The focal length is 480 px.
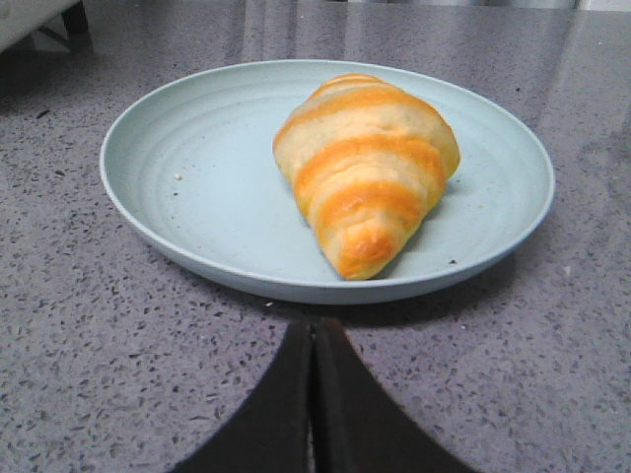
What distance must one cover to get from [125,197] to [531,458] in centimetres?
17.3

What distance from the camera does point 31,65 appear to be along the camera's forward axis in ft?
1.162

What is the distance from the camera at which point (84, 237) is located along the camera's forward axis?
0.205 meters

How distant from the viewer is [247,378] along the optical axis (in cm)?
15.4

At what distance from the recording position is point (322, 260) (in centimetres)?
19.8

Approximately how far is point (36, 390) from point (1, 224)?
0.095 meters

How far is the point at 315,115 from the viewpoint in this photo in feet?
0.685

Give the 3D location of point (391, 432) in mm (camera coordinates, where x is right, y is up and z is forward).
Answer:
(10, -30, 70)

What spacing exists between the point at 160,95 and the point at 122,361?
15.3 cm

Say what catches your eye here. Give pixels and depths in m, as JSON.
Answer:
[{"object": "pale green round plate", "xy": [176, 178], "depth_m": 0.236}, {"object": "bread", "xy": [367, 169], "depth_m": 0.188}]

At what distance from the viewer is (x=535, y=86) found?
35.6 cm

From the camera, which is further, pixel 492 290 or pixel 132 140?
pixel 132 140

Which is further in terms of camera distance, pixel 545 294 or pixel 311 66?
pixel 311 66

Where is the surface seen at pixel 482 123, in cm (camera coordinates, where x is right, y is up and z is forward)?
(8.9, 5.6, 26.4)

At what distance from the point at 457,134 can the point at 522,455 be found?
0.583ft

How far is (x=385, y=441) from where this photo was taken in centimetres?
6.8

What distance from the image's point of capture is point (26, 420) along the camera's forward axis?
14.1 centimetres

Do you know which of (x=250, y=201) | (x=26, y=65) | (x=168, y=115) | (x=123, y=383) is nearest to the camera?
(x=123, y=383)
